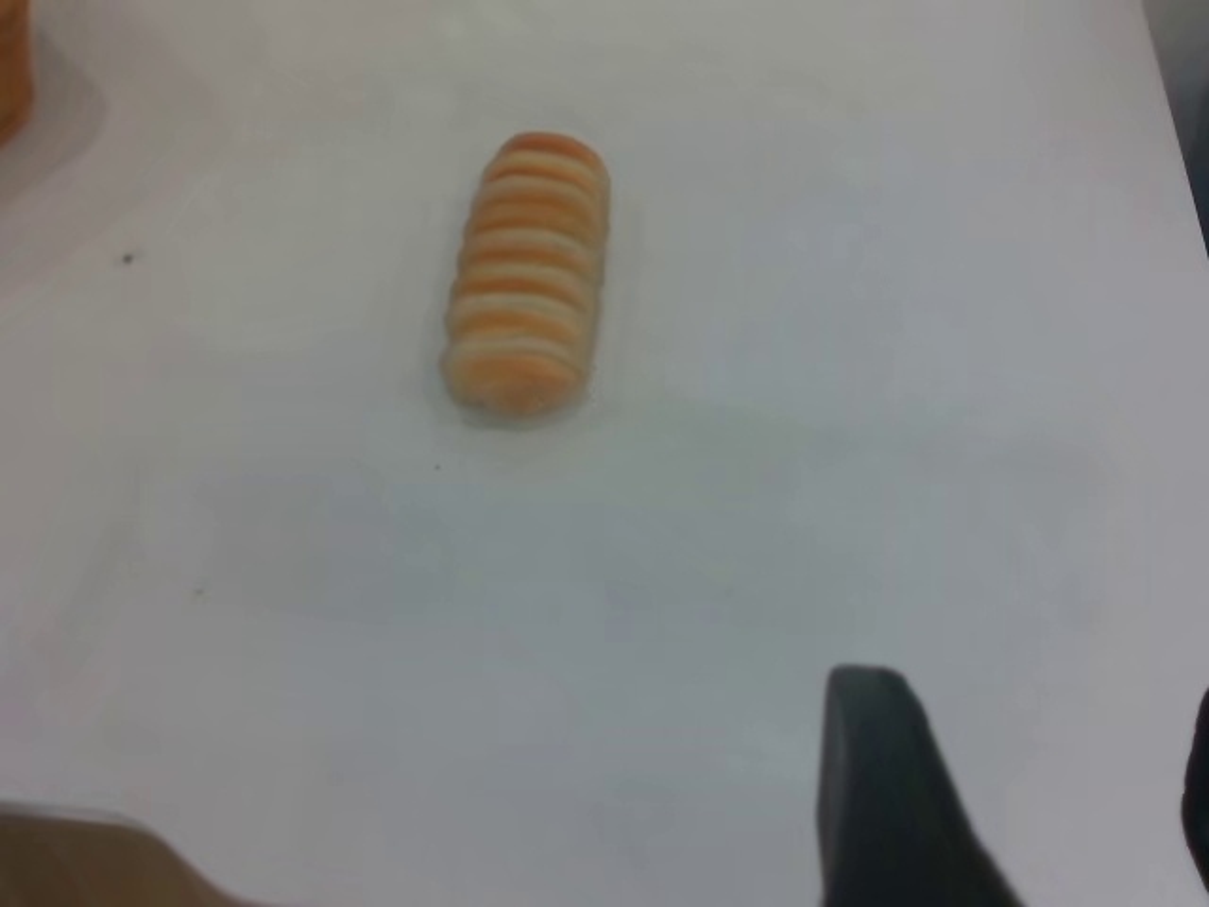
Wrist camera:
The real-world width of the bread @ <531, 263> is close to 0.060 metres.
